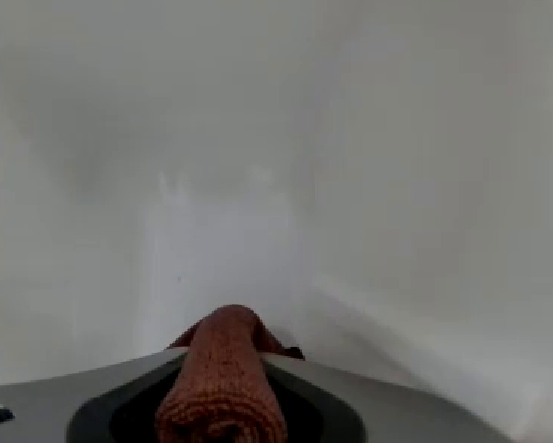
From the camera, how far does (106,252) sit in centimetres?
14.6

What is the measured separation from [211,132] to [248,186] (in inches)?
2.17

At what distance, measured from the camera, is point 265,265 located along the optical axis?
0.525 feet

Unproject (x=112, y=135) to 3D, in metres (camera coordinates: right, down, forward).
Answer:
(-0.137, -0.077, 0.154)

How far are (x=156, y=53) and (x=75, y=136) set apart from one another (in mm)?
100

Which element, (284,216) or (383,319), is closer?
(383,319)

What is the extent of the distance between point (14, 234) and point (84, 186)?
71mm

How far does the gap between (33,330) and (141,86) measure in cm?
20.6

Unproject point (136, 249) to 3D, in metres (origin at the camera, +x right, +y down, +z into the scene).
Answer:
(-0.108, 0.022, 0.152)

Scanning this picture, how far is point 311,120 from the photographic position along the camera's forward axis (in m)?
0.169

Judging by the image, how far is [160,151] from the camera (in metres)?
0.164

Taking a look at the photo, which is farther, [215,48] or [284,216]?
[284,216]

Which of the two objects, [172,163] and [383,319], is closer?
[383,319]

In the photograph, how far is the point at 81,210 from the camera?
14.2cm

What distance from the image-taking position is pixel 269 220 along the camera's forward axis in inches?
6.45

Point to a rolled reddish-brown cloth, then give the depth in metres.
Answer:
(224, 413), 0.047 metres

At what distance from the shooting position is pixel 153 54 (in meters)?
0.111

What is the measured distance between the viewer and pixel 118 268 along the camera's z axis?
0.147 m
